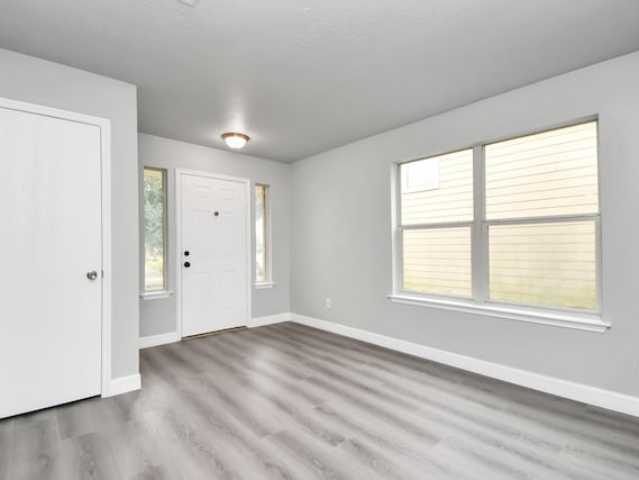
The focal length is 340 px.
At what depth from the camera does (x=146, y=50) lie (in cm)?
239

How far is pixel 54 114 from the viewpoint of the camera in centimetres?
253

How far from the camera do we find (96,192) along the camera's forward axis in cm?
270

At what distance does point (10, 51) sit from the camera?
238 centimetres

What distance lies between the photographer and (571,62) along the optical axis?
260cm

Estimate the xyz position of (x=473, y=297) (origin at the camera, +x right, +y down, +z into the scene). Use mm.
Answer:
(1502, 560, 3374)

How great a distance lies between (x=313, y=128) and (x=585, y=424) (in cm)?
354

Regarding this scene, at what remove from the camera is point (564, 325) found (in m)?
2.74

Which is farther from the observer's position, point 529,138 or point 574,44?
point 529,138

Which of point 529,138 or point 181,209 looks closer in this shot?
point 529,138

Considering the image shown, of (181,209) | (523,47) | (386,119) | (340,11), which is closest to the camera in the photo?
(340,11)

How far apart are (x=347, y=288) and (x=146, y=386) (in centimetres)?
257

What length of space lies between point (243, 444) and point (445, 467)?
46.2 inches

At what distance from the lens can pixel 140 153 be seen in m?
4.11

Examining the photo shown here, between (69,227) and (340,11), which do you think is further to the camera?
(69,227)

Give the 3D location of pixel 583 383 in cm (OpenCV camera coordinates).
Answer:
(202, 110, 265)

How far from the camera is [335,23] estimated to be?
83.6 inches

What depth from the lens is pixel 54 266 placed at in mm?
2514

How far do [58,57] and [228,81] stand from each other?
1205 millimetres

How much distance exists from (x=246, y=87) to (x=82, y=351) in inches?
98.5

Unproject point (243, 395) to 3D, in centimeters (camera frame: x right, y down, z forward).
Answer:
(-62, 126, 279)

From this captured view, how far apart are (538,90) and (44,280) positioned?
164 inches

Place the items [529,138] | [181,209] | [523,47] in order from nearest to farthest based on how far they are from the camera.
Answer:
[523,47]
[529,138]
[181,209]
